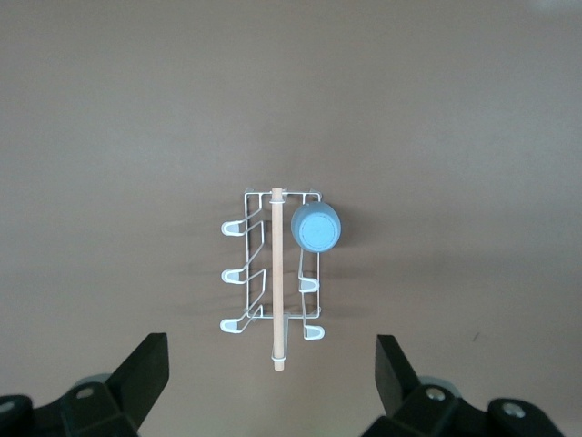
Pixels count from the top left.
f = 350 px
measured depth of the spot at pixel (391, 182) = 62 cm
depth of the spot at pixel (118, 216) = 64 cm
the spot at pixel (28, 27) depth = 60 cm
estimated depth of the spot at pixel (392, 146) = 61 cm
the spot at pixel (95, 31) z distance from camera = 60 cm
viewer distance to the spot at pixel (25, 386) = 68 cm
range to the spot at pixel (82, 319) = 66 cm
